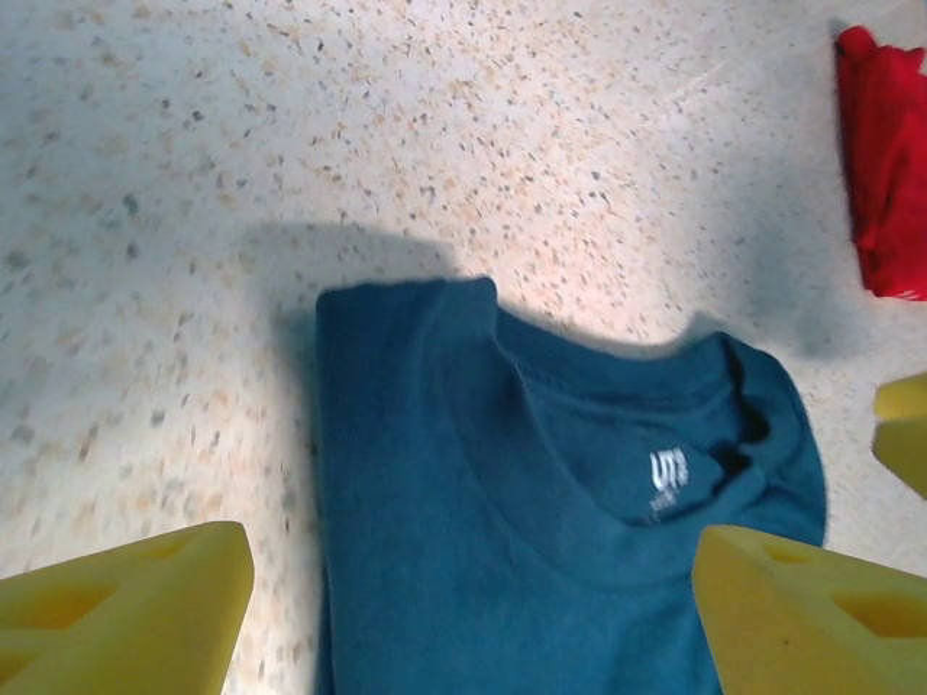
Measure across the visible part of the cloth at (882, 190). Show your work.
Actual size ≈ 16.3 cm
Opposite edges: (882, 47), (882, 296)
Apparent size = 296 - 47 = 249 px
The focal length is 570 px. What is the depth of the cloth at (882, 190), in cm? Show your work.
Distance from the camera = focal length * actual size / apparent size = 570 * 16.3 / 249 = 37.3 cm
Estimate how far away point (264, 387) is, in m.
0.148
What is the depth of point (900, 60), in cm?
37.1
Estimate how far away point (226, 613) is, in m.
0.086
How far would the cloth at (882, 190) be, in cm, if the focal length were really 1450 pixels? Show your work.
Distance from the camera = focal length * actual size / apparent size = 1450 * 16.3 / 249 = 94.9 cm
